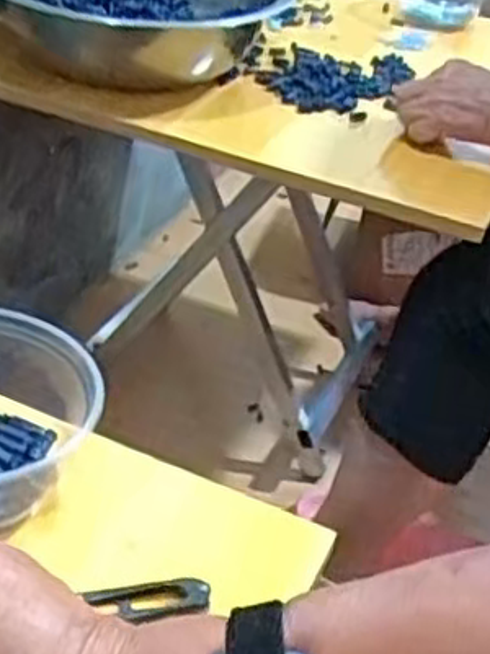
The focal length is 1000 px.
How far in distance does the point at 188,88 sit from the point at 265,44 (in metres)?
0.151

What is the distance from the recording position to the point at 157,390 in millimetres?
1402

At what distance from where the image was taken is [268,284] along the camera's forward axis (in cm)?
157.9

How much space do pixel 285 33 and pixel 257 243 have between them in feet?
1.489

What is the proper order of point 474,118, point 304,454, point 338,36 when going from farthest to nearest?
point 304,454, point 338,36, point 474,118

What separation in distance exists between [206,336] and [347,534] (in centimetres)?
52.0

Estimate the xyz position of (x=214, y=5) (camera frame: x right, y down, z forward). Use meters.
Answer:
(-0.032, -0.338, 1.046)

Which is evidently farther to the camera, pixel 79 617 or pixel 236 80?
pixel 236 80

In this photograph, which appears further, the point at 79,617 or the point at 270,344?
the point at 270,344

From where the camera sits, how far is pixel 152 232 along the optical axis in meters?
1.621

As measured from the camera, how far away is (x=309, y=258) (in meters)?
1.536

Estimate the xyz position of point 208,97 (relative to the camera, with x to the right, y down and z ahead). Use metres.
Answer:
(-0.036, -0.225, 0.972)

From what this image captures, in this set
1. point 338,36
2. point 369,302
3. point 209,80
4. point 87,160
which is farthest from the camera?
point 369,302

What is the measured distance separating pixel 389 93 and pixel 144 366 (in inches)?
23.10

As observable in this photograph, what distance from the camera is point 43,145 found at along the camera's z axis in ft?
4.385

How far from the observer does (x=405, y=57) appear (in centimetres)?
111.2

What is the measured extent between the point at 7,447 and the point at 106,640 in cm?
16.8

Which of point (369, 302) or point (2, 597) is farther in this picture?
point (369, 302)

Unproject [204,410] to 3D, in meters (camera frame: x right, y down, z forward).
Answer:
(-0.056, 0.114, 1.370)

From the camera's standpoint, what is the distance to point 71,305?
5.011 feet

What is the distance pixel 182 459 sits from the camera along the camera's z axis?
4.204 feet

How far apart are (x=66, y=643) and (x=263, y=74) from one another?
75.4cm

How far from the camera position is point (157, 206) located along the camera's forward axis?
5.238ft
